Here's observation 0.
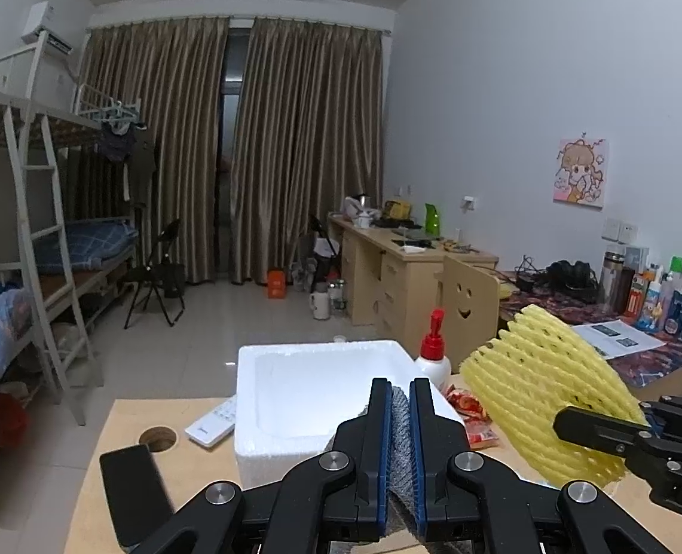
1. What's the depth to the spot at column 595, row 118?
1.17 m
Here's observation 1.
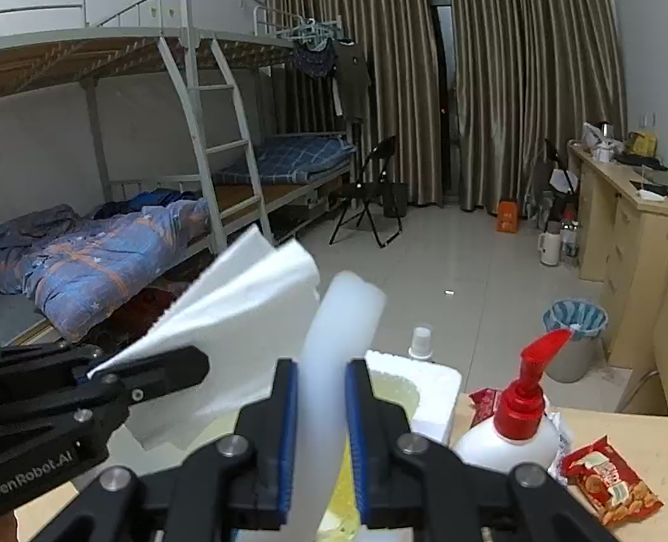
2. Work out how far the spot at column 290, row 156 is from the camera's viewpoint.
3.10 m
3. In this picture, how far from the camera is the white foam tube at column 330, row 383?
0.12 m
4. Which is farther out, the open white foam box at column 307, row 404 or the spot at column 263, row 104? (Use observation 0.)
The spot at column 263, row 104
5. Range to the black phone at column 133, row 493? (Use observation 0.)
0.32 m
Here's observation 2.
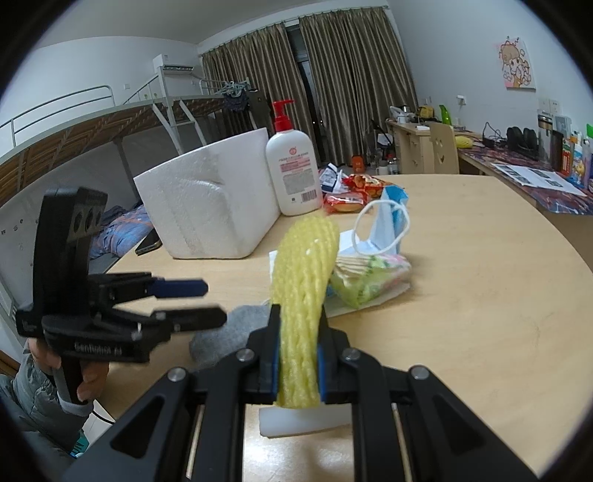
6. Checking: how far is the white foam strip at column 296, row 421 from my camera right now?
0.11 m
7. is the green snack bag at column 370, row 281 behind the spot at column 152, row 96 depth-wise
No
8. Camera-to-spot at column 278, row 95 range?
2.99 m
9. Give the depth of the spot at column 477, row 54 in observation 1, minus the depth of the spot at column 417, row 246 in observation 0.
0.73 m
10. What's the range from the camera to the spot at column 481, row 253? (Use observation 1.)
2.52 m
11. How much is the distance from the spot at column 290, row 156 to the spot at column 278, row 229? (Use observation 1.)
0.67 m
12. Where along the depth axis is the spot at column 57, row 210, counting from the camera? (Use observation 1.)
1.69 m
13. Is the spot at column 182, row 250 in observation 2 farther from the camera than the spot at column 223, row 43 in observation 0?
No
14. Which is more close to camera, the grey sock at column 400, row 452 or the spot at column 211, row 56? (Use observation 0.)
The grey sock at column 400, row 452
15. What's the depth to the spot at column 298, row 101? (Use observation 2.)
3.01 m
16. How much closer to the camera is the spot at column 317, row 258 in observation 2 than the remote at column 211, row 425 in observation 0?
0.35 m
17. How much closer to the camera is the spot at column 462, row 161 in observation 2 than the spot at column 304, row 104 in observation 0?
2.70 m
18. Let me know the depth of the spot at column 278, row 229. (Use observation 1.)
2.89 m
